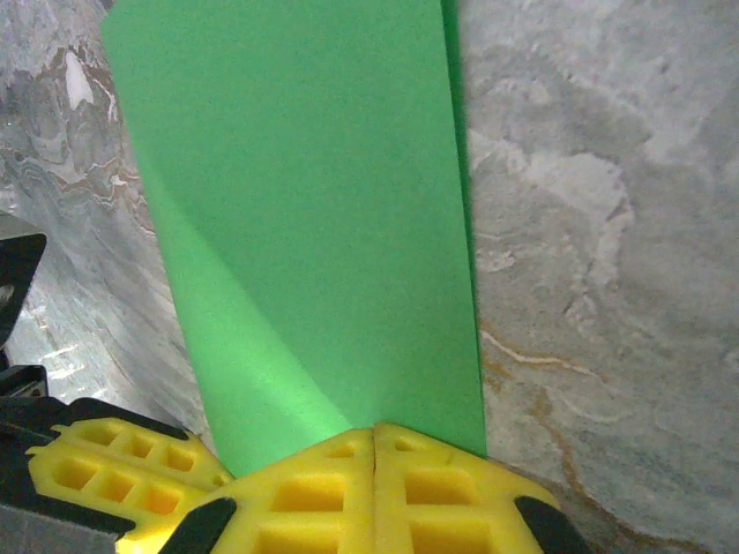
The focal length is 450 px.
Given 40 millimeters, is the surface at (478, 449) nearer the camera than that? Answer yes or no. -> No.
Given 50 millimeters, is the surface at (111, 533) nearer the camera than that? Answer yes or no. -> No.
Given 60 millimeters, is the surface at (36, 234) nearer the camera than that? Answer yes or no. -> No.
Given 30 millimeters, is the surface at (392, 85) nearer the camera than that? Answer yes or no. -> No.
Given 220 millimeters, is the surface at (327, 271) nearer the camera than that? Answer yes or no. -> Yes.
Given 280 millimeters, is the surface at (14, 386) nearer the camera than that? Answer yes or no. -> Yes.
